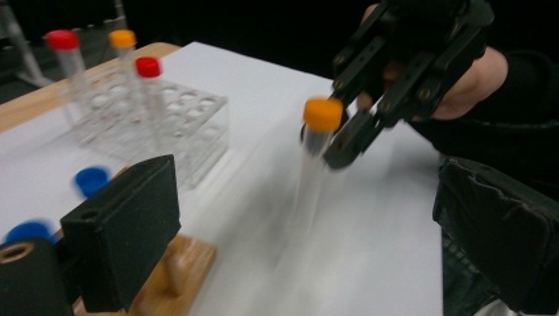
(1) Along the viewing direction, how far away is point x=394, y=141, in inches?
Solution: Looks like 16.3 inches.
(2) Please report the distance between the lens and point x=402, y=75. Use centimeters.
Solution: It's 17.3 centimeters away.
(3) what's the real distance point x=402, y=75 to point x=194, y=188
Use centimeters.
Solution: Approximately 22.8 centimeters.
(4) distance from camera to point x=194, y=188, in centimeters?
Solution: Roughly 30.6 centimeters from the viewpoint.
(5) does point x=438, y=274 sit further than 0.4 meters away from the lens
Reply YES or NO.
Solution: NO
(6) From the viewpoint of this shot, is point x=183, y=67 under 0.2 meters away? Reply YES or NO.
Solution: NO
